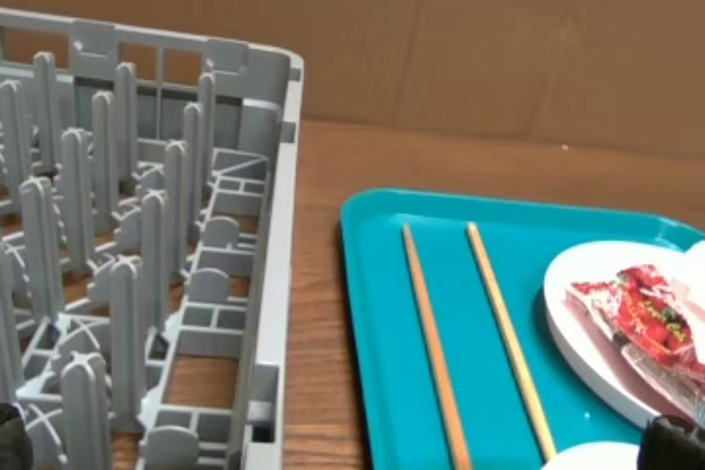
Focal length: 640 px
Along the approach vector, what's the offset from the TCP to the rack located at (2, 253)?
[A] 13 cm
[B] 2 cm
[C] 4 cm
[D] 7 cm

[A] 13 cm

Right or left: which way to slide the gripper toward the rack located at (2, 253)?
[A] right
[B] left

[B] left

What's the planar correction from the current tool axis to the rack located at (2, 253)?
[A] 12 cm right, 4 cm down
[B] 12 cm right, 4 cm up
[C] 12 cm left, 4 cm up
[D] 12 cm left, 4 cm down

[D] 12 cm left, 4 cm down

